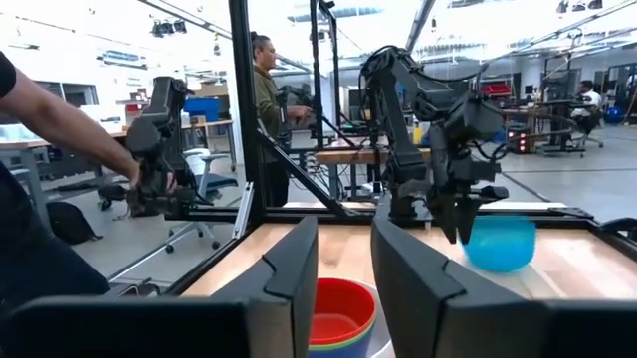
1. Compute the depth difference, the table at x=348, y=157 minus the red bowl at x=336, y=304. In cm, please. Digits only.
157.8
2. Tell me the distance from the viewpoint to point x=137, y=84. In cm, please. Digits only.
503.7
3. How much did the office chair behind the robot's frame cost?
Can't tell from the photo
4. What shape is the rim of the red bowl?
The rim of the red bowl is round.
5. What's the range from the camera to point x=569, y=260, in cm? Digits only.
52.8
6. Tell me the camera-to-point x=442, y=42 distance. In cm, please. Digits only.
516.2
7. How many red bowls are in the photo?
One
